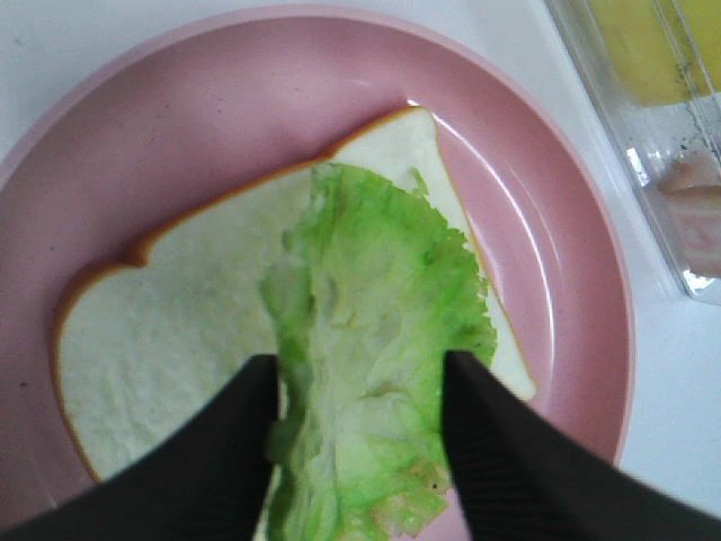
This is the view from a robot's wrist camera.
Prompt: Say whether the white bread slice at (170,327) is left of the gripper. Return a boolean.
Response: True

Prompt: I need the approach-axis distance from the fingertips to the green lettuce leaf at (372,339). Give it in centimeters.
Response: 4.4 cm

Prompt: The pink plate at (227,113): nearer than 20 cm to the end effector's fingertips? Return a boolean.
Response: True

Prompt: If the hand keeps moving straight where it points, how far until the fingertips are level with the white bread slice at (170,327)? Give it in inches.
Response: 1.1 in

